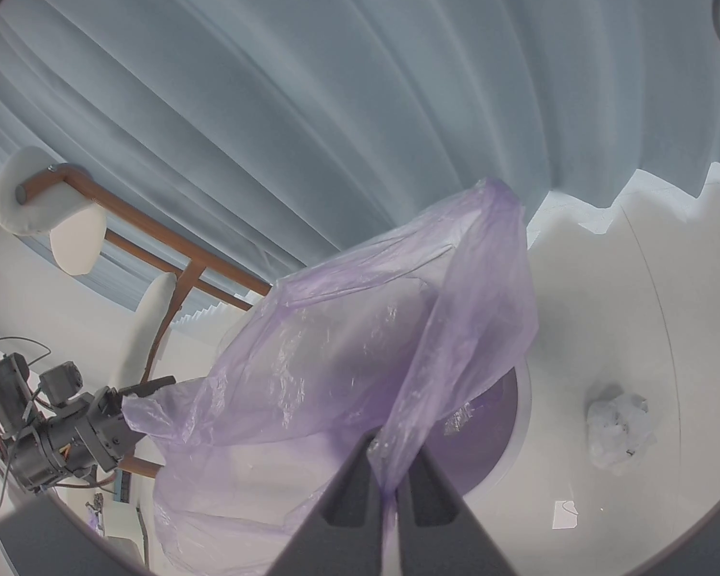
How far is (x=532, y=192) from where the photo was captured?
380 millimetres

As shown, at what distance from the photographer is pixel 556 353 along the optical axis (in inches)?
11.79

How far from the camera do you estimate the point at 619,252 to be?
28.0cm

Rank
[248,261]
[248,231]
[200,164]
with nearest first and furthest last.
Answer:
[200,164]
[248,231]
[248,261]

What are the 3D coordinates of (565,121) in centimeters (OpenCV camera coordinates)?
(30.4, -26.4, 26.3)

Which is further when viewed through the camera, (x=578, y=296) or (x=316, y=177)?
(x=316, y=177)

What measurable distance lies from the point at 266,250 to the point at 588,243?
75.3 cm

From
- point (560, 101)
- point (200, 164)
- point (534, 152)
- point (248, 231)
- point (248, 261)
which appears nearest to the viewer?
point (560, 101)

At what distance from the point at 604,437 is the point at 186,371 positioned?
5.642 ft

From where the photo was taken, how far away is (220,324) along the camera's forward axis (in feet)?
3.91

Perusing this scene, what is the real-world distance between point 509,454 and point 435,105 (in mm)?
448

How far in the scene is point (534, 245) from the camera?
40.2 cm

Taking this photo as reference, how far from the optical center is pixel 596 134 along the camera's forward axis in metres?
0.23

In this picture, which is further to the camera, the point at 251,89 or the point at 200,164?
the point at 200,164

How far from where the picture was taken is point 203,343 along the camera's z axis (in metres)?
1.26

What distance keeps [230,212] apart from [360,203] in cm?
32.1

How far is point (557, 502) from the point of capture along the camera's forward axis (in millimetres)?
198

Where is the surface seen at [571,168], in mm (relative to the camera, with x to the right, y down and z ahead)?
(365, -221, 324)

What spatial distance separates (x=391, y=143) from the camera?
37.5 centimetres

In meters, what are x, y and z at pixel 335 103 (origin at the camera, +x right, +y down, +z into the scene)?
(-0.041, -0.265, 0.316)

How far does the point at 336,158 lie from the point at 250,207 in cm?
23.9

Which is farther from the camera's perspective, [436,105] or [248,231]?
[248,231]

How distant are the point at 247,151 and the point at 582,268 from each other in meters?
0.61
